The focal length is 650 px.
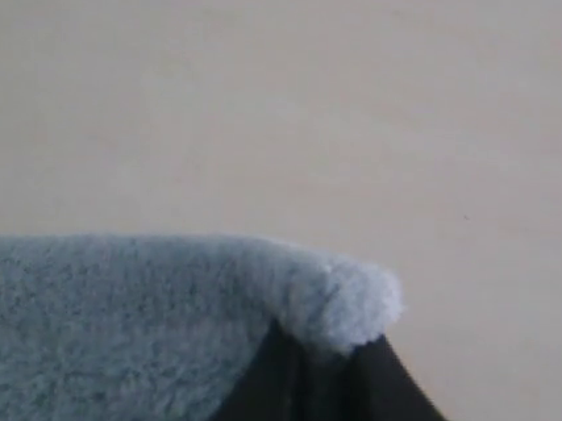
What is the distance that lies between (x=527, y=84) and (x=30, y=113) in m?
0.239

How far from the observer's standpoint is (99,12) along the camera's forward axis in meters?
0.306

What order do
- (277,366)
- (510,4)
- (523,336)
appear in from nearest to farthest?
(277,366) < (523,336) < (510,4)

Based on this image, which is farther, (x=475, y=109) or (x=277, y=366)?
(x=475, y=109)

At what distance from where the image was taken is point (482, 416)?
278 mm

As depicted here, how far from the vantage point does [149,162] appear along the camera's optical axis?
29.0 cm

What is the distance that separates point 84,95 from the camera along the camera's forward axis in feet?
0.965

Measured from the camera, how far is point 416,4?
331mm

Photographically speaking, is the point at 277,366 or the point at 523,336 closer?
the point at 277,366

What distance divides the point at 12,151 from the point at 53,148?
0.016m

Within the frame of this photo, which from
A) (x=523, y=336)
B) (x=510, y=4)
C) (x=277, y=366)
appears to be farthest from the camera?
(x=510, y=4)

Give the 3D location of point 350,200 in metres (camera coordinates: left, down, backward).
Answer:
(-0.032, -0.005, -0.297)

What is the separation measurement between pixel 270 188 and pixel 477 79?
0.404 feet

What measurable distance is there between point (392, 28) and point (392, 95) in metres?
0.037

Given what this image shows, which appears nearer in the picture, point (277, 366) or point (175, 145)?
point (277, 366)

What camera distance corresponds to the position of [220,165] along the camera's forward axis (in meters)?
0.293

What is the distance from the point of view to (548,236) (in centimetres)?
30.5

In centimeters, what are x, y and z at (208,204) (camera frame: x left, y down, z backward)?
(3.2, -0.3, -28.8)

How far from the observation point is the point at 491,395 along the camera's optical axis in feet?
0.923

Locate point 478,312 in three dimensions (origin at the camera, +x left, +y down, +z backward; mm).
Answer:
(-90, 46, -291)

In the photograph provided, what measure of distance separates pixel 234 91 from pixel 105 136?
61 millimetres

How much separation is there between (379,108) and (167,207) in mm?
111

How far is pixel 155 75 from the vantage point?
30.1 cm
